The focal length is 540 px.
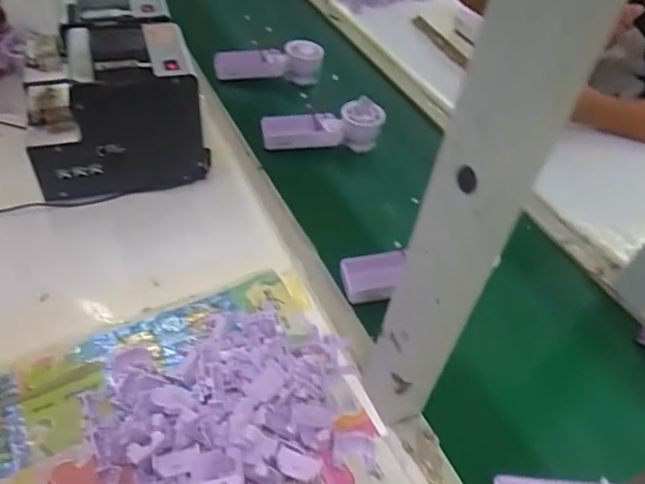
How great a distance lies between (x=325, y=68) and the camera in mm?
935

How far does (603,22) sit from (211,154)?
508 millimetres

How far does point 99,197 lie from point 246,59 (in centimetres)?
38.1

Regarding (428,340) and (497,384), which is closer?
(428,340)

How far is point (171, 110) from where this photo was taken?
1.993 feet

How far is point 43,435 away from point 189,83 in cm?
37.5

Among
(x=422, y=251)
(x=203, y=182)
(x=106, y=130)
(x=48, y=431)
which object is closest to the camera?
(x=422, y=251)

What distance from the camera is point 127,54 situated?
2.051ft

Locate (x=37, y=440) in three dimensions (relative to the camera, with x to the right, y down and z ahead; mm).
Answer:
(-229, 160, 432)

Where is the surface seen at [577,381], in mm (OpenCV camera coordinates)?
(320, 174, 674)

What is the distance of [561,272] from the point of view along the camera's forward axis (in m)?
0.653

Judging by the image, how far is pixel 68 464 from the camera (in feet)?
1.385

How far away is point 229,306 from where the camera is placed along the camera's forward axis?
1.776 ft

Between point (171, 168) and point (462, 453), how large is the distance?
1.743 feet

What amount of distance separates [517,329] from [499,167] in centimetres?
46.7

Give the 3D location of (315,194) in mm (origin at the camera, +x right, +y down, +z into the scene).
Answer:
(-12, -74, 835)

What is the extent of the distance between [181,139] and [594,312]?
1.767 ft

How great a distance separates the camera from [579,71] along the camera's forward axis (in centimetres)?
25.0

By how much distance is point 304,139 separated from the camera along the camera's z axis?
0.759 metres

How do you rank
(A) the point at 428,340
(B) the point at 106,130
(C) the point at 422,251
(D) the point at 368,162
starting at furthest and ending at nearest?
(D) the point at 368,162, (B) the point at 106,130, (A) the point at 428,340, (C) the point at 422,251

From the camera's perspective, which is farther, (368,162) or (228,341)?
(368,162)

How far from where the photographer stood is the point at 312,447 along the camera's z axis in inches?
17.10
